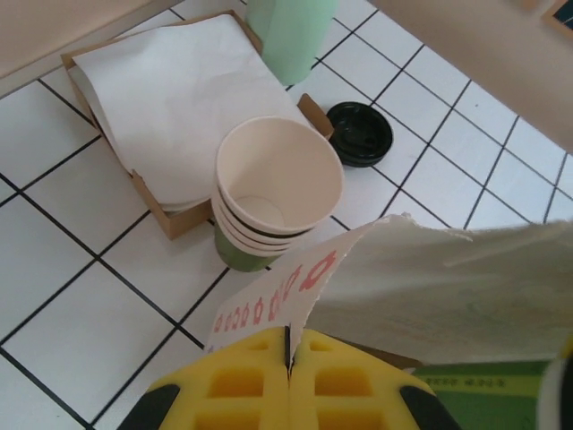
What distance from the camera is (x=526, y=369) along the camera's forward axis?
0.167m

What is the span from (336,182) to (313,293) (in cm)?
16.7

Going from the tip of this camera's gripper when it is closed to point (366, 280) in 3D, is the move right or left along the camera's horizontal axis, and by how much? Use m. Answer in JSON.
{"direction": "right", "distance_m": 0.046}

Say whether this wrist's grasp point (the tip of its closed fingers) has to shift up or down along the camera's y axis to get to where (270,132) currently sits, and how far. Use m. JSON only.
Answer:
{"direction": "up", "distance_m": 0.096}

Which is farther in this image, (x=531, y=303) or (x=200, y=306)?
(x=200, y=306)

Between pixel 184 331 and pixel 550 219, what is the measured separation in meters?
0.526

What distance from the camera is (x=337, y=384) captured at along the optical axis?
0.238 ft

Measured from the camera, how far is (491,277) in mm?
196

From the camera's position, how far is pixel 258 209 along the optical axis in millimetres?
335

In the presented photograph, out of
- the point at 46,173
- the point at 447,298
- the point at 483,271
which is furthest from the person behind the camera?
the point at 46,173

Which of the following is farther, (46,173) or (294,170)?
(46,173)

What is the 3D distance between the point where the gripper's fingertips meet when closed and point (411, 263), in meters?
0.111

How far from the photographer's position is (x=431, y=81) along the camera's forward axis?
0.569 metres

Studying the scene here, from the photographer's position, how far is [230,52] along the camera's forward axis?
16.57 inches

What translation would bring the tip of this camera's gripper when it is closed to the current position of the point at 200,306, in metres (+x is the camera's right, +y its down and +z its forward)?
(-0.083, 0.052, 0.245)

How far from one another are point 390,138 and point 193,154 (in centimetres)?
24.3

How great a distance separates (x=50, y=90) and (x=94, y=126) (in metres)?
0.066

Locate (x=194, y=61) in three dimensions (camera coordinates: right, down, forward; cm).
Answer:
(-10.1, -17.5, 39.7)

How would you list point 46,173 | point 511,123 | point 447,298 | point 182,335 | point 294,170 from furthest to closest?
point 511,123 → point 46,173 → point 182,335 → point 294,170 → point 447,298

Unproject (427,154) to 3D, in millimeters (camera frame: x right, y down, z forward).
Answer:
(202, -88, 500)

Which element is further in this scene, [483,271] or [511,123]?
[511,123]

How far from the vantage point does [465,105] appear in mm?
568

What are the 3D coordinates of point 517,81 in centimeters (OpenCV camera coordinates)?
(40.7, -23.6, 61.3)

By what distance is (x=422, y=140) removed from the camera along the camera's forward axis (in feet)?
1.671

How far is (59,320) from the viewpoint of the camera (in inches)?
11.95

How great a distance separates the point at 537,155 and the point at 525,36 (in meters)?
0.194
